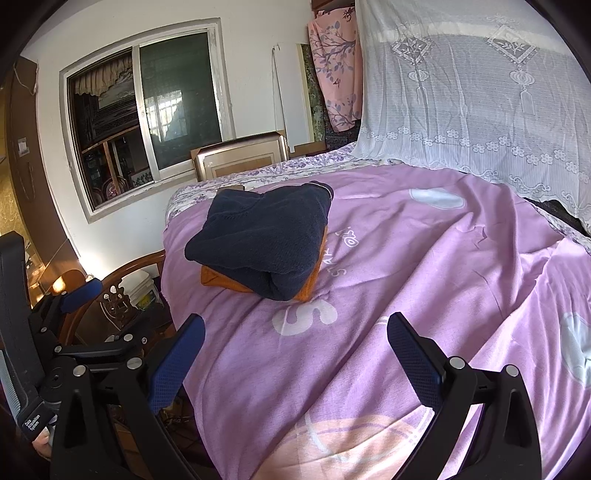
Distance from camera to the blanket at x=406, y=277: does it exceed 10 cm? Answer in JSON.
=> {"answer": true}
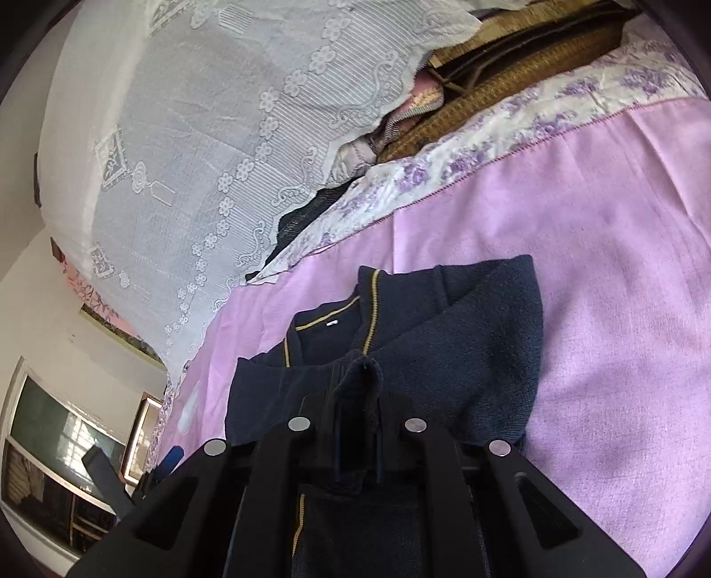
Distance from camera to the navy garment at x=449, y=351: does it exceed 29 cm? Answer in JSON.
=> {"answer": false}
